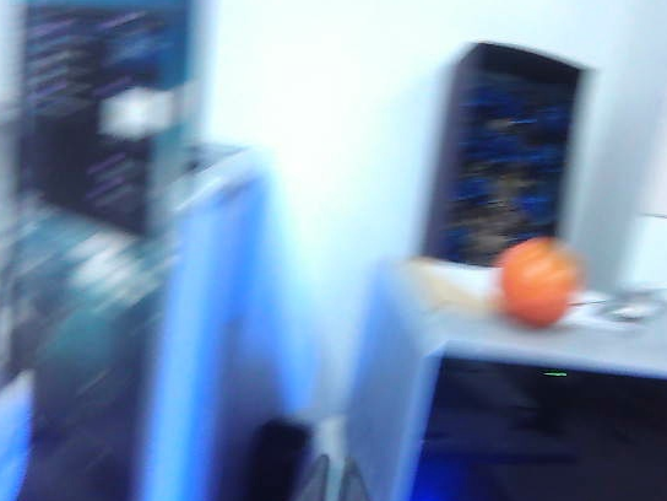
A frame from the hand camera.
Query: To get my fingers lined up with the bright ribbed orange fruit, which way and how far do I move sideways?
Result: 13.1 cm to the right, roughly.
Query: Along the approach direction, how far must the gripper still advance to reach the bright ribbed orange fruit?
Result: The bright ribbed orange fruit is 33.4 cm ahead.
